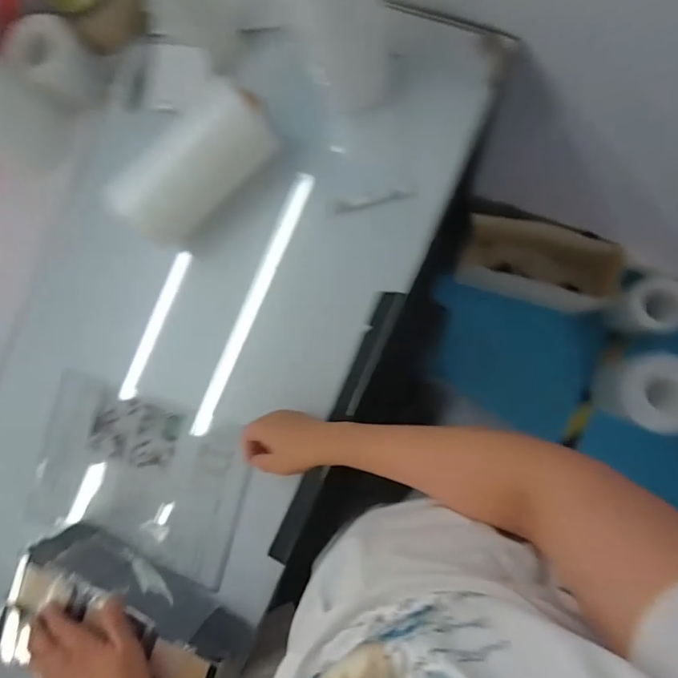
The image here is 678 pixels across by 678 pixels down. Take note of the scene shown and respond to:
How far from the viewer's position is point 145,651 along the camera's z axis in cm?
50.1

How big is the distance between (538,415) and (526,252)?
0.47 metres

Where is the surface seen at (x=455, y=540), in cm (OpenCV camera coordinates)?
(9.3, 16.1, 35.9)

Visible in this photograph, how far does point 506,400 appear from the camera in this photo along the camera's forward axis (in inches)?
52.96

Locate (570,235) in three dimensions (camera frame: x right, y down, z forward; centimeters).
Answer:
(53.8, -24.1, 104.4)

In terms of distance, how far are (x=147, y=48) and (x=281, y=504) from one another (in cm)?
64.8

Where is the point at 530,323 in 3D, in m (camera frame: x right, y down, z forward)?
(0.544, -0.044, 1.277)

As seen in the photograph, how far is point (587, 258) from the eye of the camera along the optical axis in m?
1.03

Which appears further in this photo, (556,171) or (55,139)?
(556,171)

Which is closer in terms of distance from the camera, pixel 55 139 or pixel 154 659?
pixel 154 659

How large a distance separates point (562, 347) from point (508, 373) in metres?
0.17

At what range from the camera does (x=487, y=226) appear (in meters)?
1.18

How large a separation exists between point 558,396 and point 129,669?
3.744 ft

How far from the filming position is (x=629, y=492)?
26.8cm

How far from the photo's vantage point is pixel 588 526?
0.899 ft

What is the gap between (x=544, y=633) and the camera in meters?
0.20

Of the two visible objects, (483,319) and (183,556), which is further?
(483,319)

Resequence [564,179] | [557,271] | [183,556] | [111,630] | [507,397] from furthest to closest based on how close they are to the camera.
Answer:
1. [507,397]
2. [557,271]
3. [564,179]
4. [183,556]
5. [111,630]

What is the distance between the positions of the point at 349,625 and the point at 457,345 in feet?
3.97

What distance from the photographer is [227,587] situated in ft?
1.94

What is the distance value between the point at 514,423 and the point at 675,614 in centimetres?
120.2

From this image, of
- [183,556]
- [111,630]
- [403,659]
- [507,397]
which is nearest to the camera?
[403,659]

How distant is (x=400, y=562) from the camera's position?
347mm
